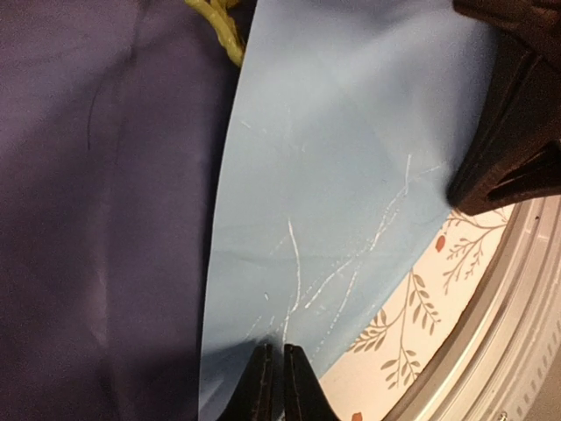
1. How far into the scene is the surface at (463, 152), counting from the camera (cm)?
Looks like 13.2 cm.
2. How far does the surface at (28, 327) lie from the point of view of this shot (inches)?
It's about 2.8 in away.
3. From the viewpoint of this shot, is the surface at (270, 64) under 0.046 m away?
No
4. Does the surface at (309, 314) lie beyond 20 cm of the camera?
No
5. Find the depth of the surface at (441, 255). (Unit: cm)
The camera is 12.4 cm from the surface at (441, 255).
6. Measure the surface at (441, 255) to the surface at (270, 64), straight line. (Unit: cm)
About 11.1 cm, straight-line.
